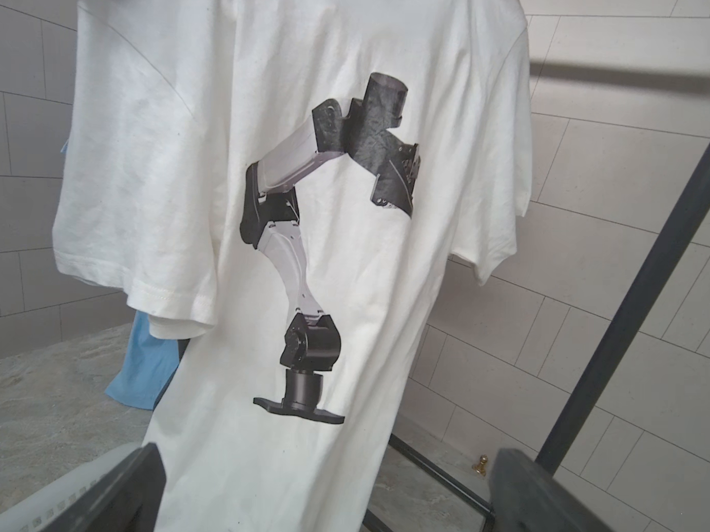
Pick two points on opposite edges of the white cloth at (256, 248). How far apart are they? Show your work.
Actual size ~ 45.6 cm
Opposite edges: (55, 248), (515, 248)
Size in pixels = 515 - 55 = 460 px
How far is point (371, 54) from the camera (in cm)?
31.7
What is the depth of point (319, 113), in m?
0.318
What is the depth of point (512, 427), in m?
0.625
